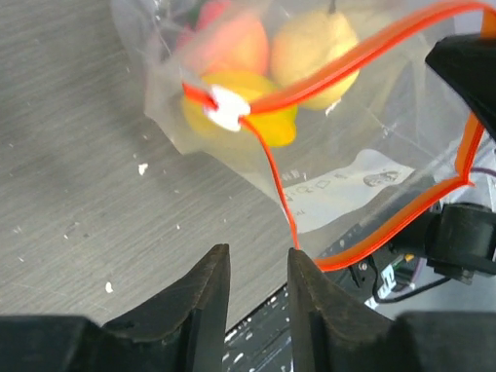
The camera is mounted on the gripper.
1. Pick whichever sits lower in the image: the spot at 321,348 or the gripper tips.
the spot at 321,348
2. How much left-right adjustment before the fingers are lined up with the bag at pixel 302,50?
0.032 metres right
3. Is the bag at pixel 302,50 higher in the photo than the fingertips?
yes
